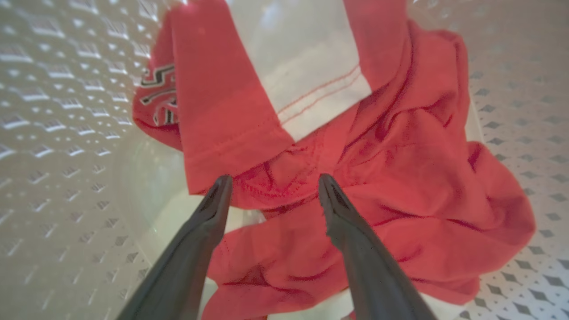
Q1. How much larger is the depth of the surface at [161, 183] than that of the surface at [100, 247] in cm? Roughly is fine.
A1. 3cm

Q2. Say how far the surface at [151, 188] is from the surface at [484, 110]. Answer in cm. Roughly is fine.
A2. 23cm

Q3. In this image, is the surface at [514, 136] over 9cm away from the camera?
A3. yep

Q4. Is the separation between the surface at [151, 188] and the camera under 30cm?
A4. yep

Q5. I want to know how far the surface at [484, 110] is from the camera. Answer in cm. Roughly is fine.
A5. 14cm

